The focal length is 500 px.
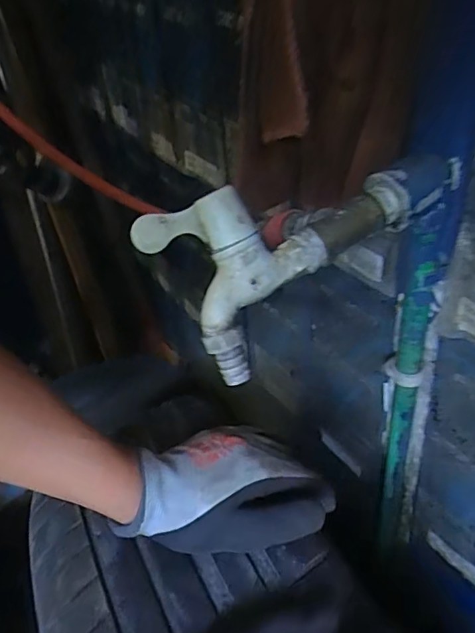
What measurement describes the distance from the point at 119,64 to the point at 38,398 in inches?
20.45

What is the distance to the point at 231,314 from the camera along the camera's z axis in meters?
0.264

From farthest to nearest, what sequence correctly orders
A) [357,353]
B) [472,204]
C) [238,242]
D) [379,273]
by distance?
[357,353], [379,273], [472,204], [238,242]

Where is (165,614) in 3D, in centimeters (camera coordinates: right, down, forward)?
(-5.1, 21.1, 35.3)

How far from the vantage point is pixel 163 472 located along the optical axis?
374mm

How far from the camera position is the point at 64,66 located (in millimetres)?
811

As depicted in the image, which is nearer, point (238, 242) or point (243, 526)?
point (238, 242)

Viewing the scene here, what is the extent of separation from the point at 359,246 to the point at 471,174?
13.1 centimetres

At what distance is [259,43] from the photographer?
1.000 ft

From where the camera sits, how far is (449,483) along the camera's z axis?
47.2 cm

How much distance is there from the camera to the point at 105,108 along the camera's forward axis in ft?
2.570

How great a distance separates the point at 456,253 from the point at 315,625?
26.0 cm

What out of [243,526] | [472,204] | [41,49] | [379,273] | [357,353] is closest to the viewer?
[472,204]

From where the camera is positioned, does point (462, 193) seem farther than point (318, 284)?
No

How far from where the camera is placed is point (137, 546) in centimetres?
38.2

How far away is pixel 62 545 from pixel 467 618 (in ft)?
1.402

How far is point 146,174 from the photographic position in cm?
76.3

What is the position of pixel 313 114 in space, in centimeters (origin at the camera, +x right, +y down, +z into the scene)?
(4.3, -11.3, 27.8)

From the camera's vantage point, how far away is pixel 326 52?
0.821 feet

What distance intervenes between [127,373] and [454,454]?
0.532 metres

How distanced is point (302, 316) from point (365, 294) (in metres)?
0.125

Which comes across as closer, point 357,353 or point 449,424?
point 449,424

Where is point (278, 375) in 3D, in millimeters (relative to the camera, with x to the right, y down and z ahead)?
(57, 81, 688)
